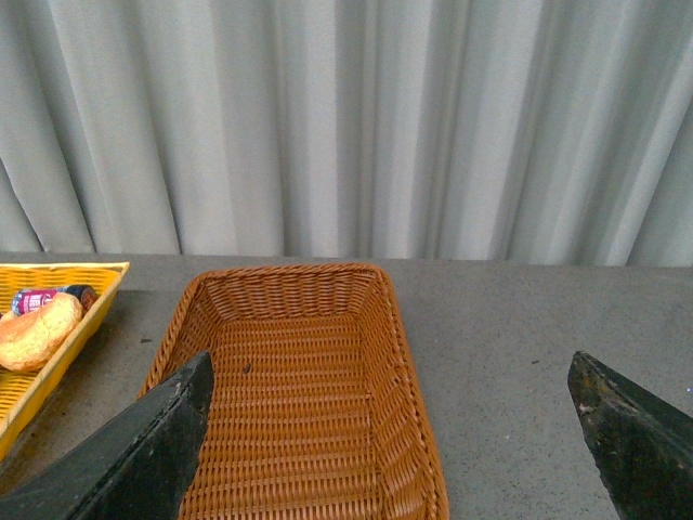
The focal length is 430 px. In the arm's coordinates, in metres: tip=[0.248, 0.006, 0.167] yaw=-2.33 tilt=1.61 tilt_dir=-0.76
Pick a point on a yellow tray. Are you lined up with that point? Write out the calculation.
Yellow tray: at (27, 403)
Spot straight below the gripper: below the picture
Gap right in the picture ≈ -0.300 m
Gap up in the picture ≈ 0.204 m
Picture right, in the arm's axes = (cos(yaw), sin(yaw)) = (cos(-2.33), sin(-2.33)) = (-0.688, -0.725)
Picture up, in the arm's axes = (-sin(yaw), cos(yaw)) = (0.725, -0.688)
Move = gap right * picture right + gap up * picture up = -0.300 * (-0.688, -0.725) + 0.204 * (0.725, -0.688) = (0.354, 0.077) m
Goal = tip + move = (0.248, 0.006) + (0.354, 0.077) = (0.602, 0.083) m
Distance to move = sqrt(0.354^2 + 0.077^2) = 0.362 m
Lined up (within 0.02 m)? 0.362 >= 0.02, so no
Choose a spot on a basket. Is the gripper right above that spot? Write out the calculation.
Basket: at (318, 428)
Spot straight below the gripper: below the picture
Gap right in the picture ≈ -0.039 m
Gap up in the picture ≈ 0.207 m
Picture right, in the arm's axes = (cos(yaw), sin(yaw)) = (cos(-2.33), sin(-2.33)) = (-0.688, -0.725)
Picture up, in the arm's axes = (-sin(yaw), cos(yaw)) = (0.725, -0.688)
Move = gap right * picture right + gap up * picture up = -0.039 * (-0.688, -0.725) + 0.207 * (0.725, -0.688) = (0.177, -0.114) m
Goal = tip + move = (0.248, 0.006) + (0.177, -0.114) = (0.425, -0.108) m
Distance to move = sqrt(0.177^2 + (-0.114)^2) = 0.211 m
Lined up (within 0.02 m)? 0.211 >= 0.02, so no
